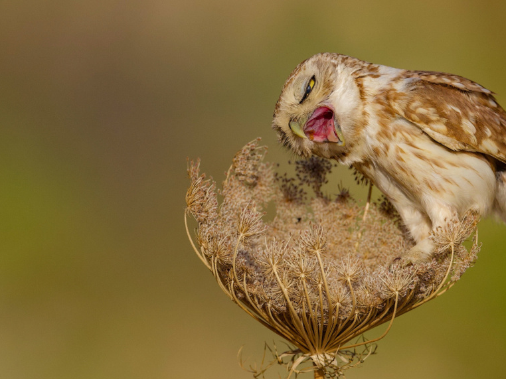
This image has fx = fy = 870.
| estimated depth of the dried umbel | 0.475 m |
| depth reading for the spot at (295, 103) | 0.524 m |
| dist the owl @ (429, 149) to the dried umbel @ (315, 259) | 0.108 m |
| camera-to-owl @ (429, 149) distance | 0.528 m |
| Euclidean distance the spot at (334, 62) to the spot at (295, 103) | 0.038 m |
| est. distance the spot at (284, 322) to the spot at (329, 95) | 0.140 m |
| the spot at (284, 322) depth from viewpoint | 0.494 m |
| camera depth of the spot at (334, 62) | 0.537 m |
